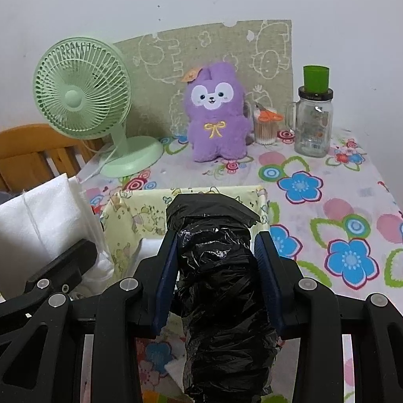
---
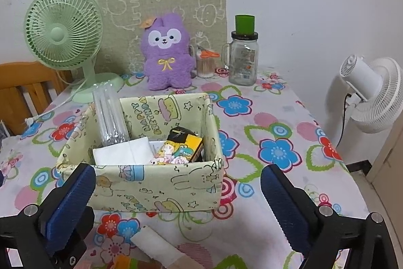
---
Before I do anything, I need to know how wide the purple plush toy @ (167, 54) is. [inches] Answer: 5 inches
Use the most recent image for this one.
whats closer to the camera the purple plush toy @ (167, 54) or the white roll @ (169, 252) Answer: the white roll
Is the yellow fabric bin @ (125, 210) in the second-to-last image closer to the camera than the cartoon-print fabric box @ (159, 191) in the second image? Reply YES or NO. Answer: NO
